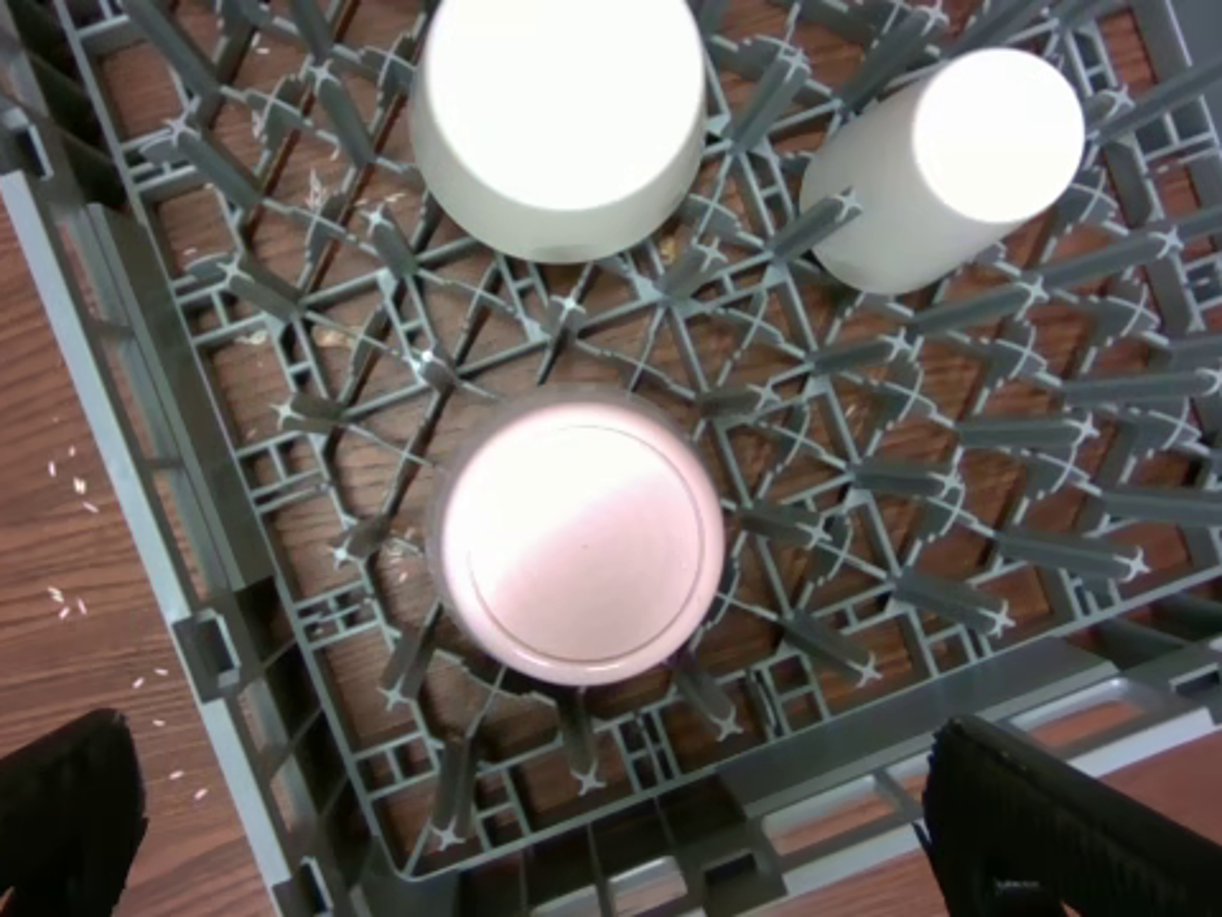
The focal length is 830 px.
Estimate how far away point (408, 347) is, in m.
0.365
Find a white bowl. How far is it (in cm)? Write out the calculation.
Pixel: (563, 115)
Opposite edges: (411, 132), (703, 132)
Size in pixels = 703 − 411 = 292 px
Physical size ≈ 10.5 cm
Distance from the camera = focal length × physical size ÷ size in pixels = 830 × 10.5 ÷ 292 = 29.8 cm
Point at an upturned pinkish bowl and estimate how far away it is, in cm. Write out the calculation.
Pixel: (584, 541)
Opposite edges: (470, 430), (683, 643)
Size in pixels = √((683 − 470)² + (643 − 430)²) = 301 px
Physical size ≈ 10.5 cm
Distance from the camera = focal length × physical size ÷ size in pixels = 830 × 10.5 ÷ 301 = 29.0 cm
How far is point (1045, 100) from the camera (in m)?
0.259
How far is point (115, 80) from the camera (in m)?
0.367
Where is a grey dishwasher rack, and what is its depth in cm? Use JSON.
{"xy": [232, 689], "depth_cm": 28.7}
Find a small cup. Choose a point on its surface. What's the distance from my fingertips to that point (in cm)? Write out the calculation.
Where the fingertips would meet: at (528, 758), depth ≈ 9.5 cm
Small cup: at (945, 156), depth ≈ 26.1 cm
Ahead = object depth − fingertip depth = 26.1 − 9.5 = 16.6 cm
Right of the fingertips ≈ 13.2 cm
Down from the fingertips ≈ -13.0 cm
Total distance = √(ahead² + right² + down²) = √(16.6² + 13.2² + (-13.0)²) = 24.9 cm
